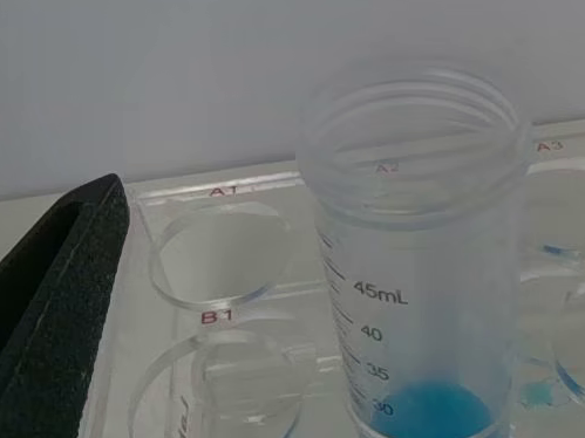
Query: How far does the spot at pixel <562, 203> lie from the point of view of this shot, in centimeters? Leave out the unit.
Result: 24.9
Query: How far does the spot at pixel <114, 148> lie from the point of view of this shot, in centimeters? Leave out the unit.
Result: 29.3
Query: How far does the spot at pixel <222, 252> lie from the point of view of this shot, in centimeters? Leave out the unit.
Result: 26.4
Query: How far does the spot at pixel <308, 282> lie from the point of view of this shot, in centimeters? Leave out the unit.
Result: 24.5
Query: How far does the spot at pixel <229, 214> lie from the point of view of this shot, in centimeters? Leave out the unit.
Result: 27.7
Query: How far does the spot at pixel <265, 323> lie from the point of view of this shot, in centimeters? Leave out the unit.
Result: 23.7
